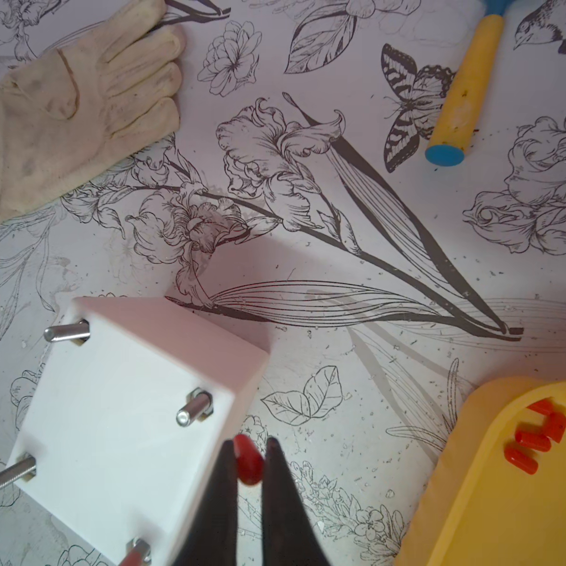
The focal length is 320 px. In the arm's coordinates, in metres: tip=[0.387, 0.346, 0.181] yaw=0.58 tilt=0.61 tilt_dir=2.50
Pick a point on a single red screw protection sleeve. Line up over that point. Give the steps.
Single red screw protection sleeve: pixel (247, 461)
Where the gripper would land: (298, 368)
Error right in the image ≈ 0.002 m
Error up in the image ≈ 0.003 m
Image right, in the arm's axes = (cos(yaw), sin(yaw)) = (cos(0.58), sin(0.58)) = (0.836, 0.548)
Image up, in the arm's axes = (-sin(yaw), cos(yaw)) = (-0.548, 0.836)
Move = error right · image right + error up · image up = 0.002 · (0.836, 0.548) + 0.003 · (-0.548, 0.836) = (0.000, 0.004) m
Goal = tip + move = (0.387, 0.346) + (0.000, 0.004) = (0.387, 0.350) m
Distance to move = √(0.000² + 0.004²) = 0.004 m
Lined up already (within 0.02 m)? 0.004 < 0.02, so yes
